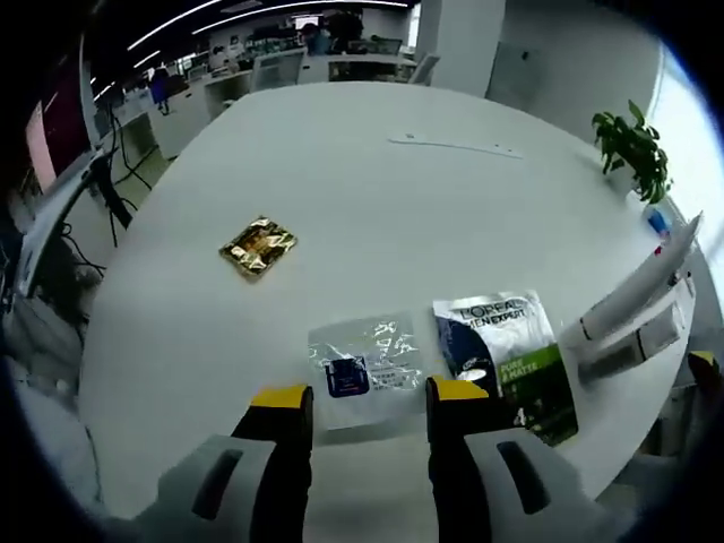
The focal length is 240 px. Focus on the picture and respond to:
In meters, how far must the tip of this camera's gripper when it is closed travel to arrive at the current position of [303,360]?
0.060

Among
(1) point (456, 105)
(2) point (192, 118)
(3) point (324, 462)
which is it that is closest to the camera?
(3) point (324, 462)

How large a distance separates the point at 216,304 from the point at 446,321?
0.198 m

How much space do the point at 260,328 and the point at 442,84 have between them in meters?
2.974

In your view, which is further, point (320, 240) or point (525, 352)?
point (320, 240)

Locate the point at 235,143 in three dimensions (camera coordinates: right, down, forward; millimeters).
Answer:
(-257, -250, 368)

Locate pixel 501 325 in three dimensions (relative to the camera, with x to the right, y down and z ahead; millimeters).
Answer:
(115, 47, 176)

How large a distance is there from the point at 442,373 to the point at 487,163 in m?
0.355

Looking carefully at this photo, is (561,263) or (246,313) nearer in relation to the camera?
(246,313)

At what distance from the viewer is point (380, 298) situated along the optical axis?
0.194 meters

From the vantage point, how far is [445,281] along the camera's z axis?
0.205 metres

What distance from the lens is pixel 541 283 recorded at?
20.7 centimetres

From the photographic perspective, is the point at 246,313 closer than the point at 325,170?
Yes

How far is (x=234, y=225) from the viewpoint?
9.32 inches

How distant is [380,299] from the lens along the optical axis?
0.634 ft

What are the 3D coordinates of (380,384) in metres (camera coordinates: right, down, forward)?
(0.007, 0.053, 0.102)

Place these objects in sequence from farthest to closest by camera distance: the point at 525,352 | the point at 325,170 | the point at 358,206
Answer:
the point at 325,170 > the point at 358,206 > the point at 525,352

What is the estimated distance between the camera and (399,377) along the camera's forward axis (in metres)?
0.104

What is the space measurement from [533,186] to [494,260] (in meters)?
0.233

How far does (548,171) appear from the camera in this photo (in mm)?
378

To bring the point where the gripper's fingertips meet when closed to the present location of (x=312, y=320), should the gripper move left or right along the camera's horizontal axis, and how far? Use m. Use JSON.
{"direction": "left", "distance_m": 0.040}

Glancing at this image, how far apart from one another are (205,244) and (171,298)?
0.072 m

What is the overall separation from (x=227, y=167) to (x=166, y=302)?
0.239 meters

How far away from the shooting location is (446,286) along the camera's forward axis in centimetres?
20.2

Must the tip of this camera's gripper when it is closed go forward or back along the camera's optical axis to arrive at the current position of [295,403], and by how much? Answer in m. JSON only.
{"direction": "back", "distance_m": 0.043}

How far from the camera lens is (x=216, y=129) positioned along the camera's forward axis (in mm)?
434

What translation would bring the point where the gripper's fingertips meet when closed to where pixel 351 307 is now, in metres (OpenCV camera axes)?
(-0.010, -0.021, 0.064)
